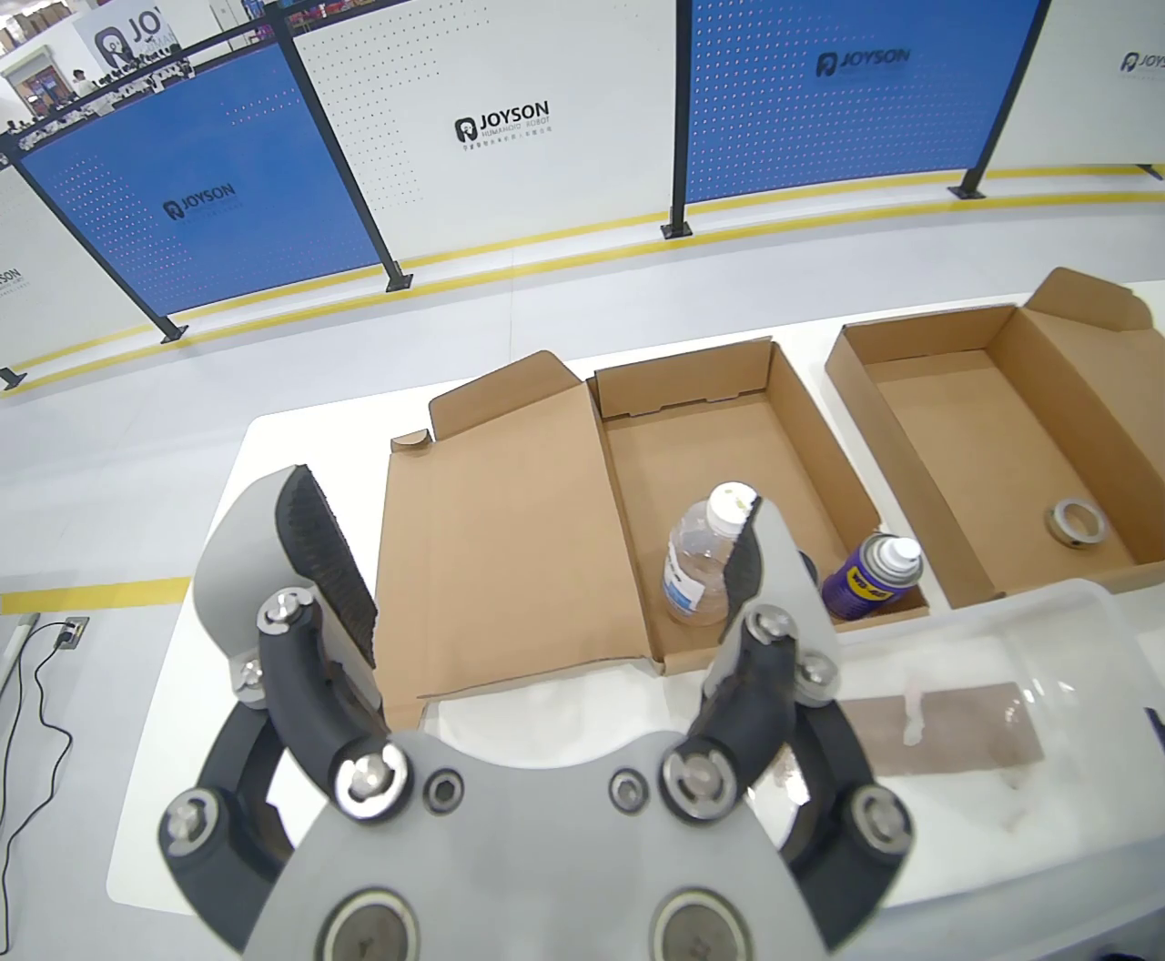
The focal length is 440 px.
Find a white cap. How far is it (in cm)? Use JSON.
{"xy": [730, 505], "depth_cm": 26.6}
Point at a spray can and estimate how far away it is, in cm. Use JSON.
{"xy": [884, 569], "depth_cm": 30.6}
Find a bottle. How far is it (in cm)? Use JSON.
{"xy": [702, 541], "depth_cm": 29.4}
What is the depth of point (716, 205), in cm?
219.6
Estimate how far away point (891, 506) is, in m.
0.43
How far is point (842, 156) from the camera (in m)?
1.93
